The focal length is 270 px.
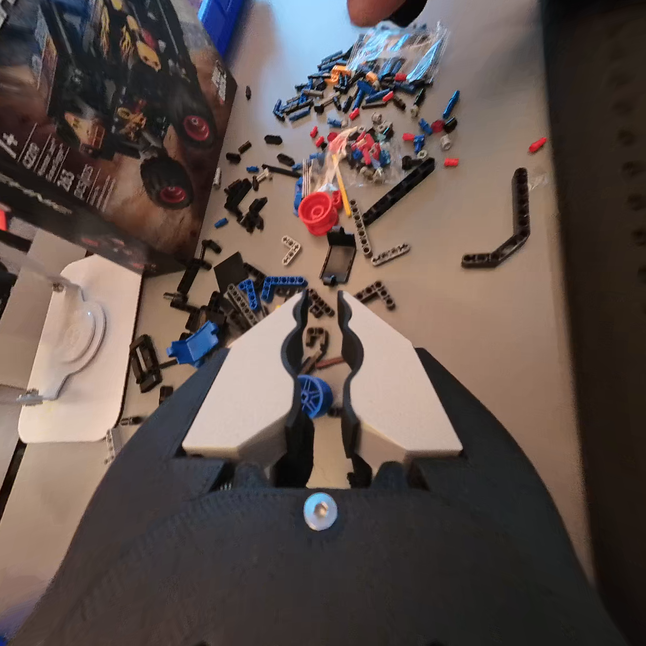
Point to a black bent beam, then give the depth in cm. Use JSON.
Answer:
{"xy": [522, 219], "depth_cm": 18.0}

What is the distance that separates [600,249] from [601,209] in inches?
0.98

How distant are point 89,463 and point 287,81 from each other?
466 millimetres

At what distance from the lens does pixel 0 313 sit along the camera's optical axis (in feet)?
3.150

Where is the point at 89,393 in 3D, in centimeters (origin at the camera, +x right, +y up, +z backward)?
(-24.9, -7.5, -28.9)

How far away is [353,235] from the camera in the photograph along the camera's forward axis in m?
0.216

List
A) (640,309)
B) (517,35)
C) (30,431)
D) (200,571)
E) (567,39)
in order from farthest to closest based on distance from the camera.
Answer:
(30,431) > (517,35) > (567,39) > (640,309) > (200,571)

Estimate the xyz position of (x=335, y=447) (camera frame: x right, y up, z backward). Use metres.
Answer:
(0.009, -0.088, -0.191)

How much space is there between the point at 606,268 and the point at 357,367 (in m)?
0.159

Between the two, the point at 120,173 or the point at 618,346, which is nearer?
the point at 618,346

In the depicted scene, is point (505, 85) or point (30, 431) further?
point (30, 431)

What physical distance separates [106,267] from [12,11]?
0.228 metres

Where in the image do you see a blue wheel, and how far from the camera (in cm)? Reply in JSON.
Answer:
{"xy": [314, 396], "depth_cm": 18.9}

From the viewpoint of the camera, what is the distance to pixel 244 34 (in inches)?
14.87

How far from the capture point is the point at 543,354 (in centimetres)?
16.3

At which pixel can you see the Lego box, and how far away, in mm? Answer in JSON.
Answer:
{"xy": [105, 122], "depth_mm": 211}

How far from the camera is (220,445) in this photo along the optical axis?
64mm

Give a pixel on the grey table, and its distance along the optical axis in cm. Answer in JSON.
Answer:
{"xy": [454, 332], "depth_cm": 18.4}

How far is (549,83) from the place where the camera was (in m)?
0.198

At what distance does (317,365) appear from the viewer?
0.206 meters

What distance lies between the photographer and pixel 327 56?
0.305 m
